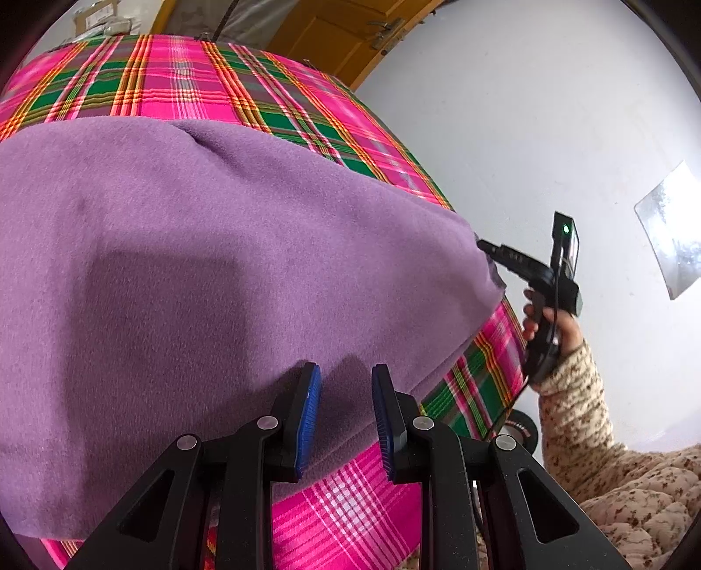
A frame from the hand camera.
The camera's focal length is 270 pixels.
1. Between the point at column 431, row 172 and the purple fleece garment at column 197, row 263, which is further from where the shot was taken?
The point at column 431, row 172, it's more distant.
